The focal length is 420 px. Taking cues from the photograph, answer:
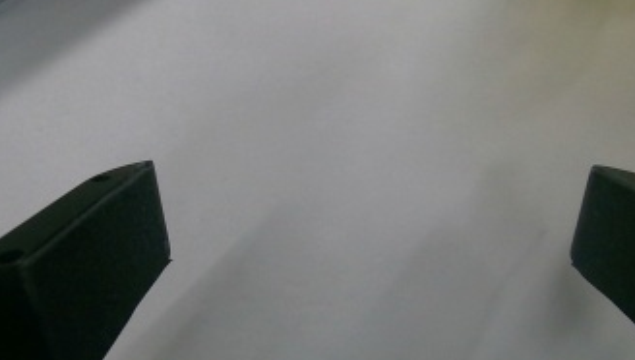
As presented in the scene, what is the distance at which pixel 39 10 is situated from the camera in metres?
0.17

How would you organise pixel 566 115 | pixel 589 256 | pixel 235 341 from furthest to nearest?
pixel 566 115
pixel 235 341
pixel 589 256

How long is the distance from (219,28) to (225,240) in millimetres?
84

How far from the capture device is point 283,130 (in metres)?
0.14

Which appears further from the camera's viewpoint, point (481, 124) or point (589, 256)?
point (481, 124)

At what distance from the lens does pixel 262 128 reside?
143 millimetres

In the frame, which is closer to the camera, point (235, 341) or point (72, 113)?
point (235, 341)

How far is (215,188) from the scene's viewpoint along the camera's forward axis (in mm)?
135

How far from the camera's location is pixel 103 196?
0.252ft

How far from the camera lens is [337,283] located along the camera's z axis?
0.392ft

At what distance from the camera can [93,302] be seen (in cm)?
7.2

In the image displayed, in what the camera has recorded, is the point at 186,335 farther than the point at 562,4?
No

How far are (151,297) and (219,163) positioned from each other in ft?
0.15

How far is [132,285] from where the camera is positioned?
3.22 inches

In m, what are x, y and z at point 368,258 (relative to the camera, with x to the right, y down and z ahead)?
(0.015, 0.023, 0.122)

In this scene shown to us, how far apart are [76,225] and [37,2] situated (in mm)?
148

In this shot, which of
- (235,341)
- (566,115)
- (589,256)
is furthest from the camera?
(566,115)

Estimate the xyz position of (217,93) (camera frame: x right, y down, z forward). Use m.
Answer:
(-0.035, -0.030, 0.150)

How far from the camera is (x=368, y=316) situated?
0.12 m

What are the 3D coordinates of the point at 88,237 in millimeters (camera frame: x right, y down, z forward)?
(-38, 9, 71)

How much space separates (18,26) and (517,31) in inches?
7.50

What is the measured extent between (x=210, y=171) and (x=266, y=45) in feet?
0.17

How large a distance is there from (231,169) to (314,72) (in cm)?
4.6
